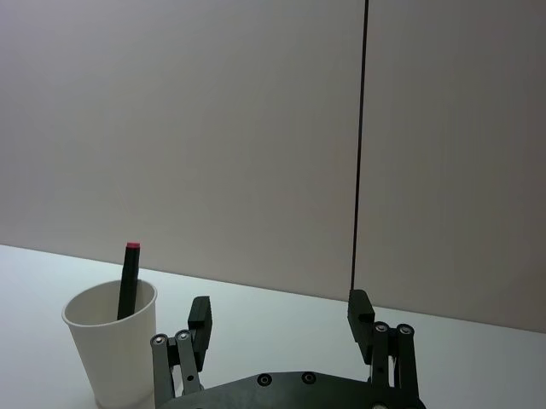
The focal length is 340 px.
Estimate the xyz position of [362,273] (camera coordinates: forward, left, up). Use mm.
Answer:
(504, -138, -104)

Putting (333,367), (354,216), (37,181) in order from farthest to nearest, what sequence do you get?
(37,181) > (354,216) > (333,367)

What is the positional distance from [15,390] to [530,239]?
0.627 m

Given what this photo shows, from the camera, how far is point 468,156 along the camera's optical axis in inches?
15.81

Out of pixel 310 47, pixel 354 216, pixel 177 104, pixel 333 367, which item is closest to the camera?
pixel 333 367

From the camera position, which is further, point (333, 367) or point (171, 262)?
point (171, 262)

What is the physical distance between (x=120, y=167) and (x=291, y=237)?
0.336 meters

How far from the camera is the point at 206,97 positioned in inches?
20.19

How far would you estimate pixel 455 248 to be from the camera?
44.3 centimetres

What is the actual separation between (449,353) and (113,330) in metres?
0.387

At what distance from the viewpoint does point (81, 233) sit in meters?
0.690

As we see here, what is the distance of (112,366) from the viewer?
32.1 centimetres

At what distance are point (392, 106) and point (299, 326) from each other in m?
0.321

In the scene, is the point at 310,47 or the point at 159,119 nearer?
the point at 310,47

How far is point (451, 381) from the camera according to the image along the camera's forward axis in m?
0.371

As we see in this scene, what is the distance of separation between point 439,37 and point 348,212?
0.242 m

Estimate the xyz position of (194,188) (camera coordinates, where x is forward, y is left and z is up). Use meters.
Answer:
(0.568, 0.129, 0.027)

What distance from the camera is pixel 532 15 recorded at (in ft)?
1.107

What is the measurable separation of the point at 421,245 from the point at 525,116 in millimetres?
194

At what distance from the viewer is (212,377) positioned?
1.274 ft

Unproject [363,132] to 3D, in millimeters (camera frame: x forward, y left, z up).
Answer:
(445, -123, 96)

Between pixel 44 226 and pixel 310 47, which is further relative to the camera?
pixel 44 226

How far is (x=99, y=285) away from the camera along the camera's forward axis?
369 mm
